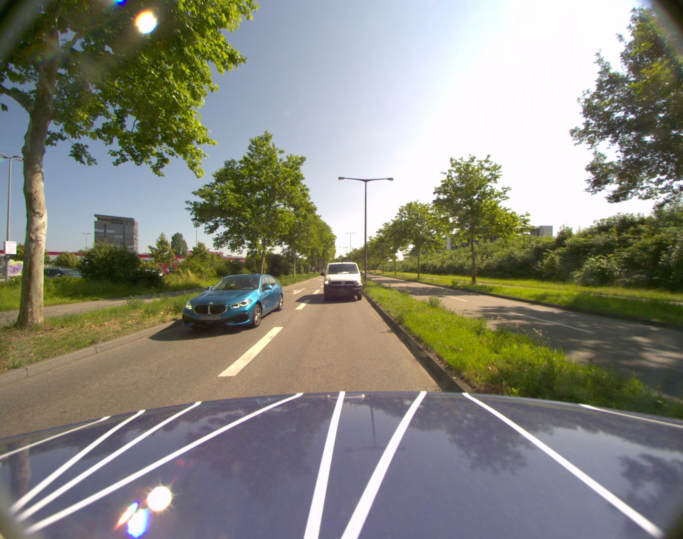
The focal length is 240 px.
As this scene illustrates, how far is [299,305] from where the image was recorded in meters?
11.1

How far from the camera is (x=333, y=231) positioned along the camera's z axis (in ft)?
211

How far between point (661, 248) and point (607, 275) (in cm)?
364

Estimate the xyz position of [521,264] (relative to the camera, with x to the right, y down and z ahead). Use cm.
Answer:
(2218, -99, 2985)

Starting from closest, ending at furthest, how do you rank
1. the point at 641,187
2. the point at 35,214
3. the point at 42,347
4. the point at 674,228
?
the point at 42,347 → the point at 35,214 → the point at 641,187 → the point at 674,228

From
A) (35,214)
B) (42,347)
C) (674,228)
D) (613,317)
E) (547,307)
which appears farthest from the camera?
(674,228)

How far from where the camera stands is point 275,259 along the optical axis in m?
48.4

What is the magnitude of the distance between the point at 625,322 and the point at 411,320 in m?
7.75

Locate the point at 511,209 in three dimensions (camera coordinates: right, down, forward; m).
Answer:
(14.06, -5.18, 19.99)

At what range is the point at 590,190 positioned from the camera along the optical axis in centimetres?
1633

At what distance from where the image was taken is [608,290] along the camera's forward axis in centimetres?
1723

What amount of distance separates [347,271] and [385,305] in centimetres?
464

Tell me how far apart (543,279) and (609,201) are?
11944mm

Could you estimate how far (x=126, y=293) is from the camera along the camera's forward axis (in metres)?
15.4

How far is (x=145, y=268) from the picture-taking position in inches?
703

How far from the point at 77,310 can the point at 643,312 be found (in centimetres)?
2225

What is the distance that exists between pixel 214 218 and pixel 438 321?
17187 millimetres

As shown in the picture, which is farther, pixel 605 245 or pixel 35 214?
pixel 605 245

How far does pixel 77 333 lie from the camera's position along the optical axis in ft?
18.8

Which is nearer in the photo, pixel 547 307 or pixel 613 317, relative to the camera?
pixel 613 317

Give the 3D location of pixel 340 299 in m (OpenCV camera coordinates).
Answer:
(-0.12, 1.49, 13.06)

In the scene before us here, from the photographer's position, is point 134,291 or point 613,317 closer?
point 613,317

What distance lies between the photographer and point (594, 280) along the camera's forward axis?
20.1 m
